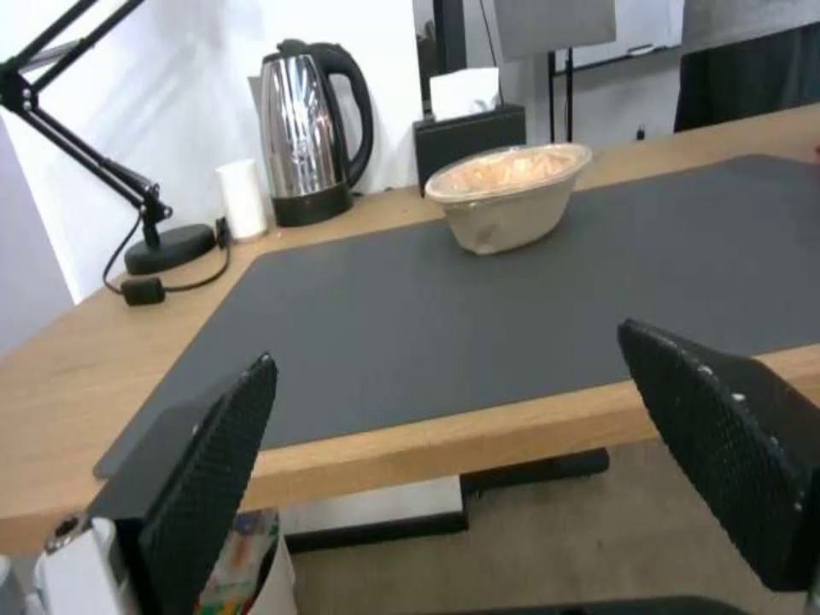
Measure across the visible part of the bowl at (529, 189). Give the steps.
Actual size ≈ 15.2 cm
Edge pixels: (445, 218), (582, 172)
Size in the image = √((582 − 445)² + (218 − 172)²) = 145 px
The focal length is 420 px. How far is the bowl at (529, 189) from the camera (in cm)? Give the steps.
Depth = focal length × actual size ÷ size in the image = 420 × 15.2 ÷ 145 = 44.0 cm
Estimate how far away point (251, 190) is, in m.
0.700
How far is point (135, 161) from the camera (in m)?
0.834
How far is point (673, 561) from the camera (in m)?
1.103
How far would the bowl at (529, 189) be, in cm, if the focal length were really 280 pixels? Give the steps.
Depth = focal length × actual size ÷ size in the image = 280 × 15.2 ÷ 145 = 29.4 cm
